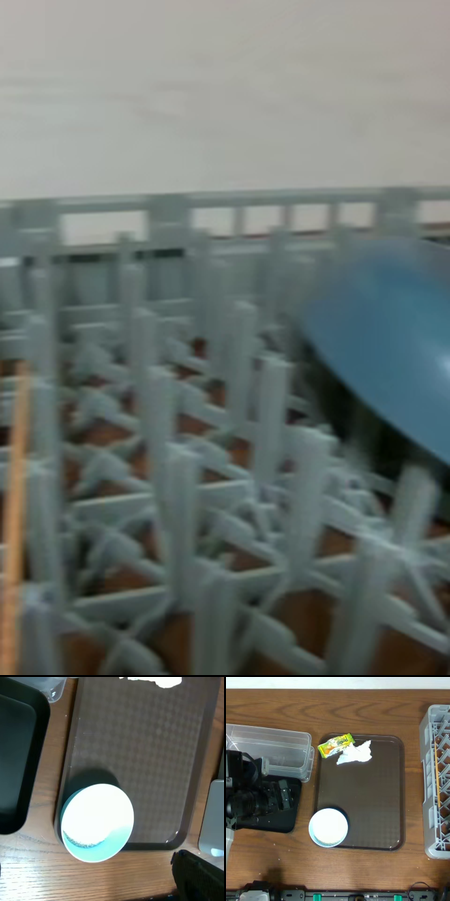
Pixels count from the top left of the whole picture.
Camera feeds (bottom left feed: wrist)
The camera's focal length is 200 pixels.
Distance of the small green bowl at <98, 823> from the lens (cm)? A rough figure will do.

Its depth is about 34 centimetres.

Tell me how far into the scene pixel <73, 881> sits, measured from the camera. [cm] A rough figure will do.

Close to 34 centimetres.

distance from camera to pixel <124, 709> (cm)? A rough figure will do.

Estimated at 35 centimetres.

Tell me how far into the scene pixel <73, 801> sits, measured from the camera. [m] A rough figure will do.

Maybe 0.30 metres.

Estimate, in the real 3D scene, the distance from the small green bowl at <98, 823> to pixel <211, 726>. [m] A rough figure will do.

About 0.33 metres apart.

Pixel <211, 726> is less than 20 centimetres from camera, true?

Nope.

